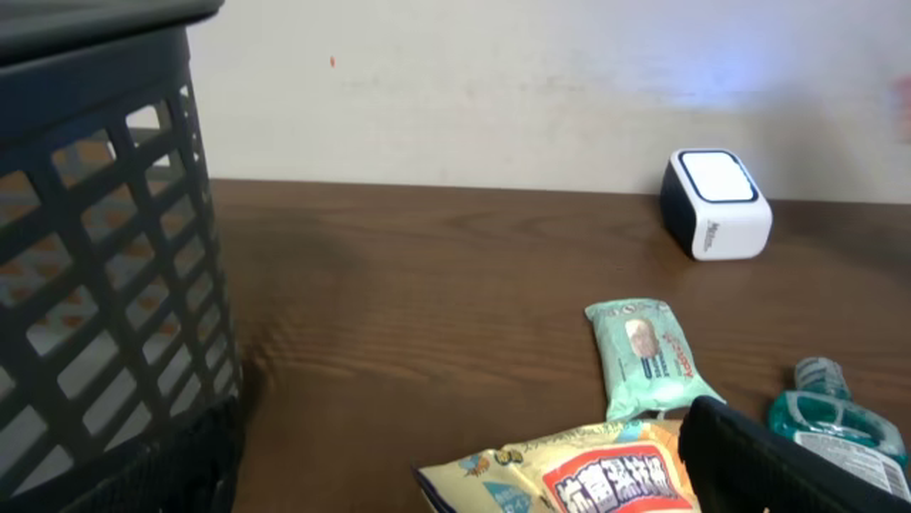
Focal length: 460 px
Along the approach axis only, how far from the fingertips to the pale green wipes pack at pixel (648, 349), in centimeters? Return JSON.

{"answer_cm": 22.1}

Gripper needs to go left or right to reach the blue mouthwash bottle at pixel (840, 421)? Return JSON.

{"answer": "right"}

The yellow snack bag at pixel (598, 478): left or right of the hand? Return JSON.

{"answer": "right"}

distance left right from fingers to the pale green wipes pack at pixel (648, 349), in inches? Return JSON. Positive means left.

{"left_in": -5.8}

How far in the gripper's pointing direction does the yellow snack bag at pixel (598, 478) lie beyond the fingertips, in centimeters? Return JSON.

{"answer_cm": 11.3}

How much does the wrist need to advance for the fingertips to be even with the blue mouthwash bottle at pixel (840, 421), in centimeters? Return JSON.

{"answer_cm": 16.2}

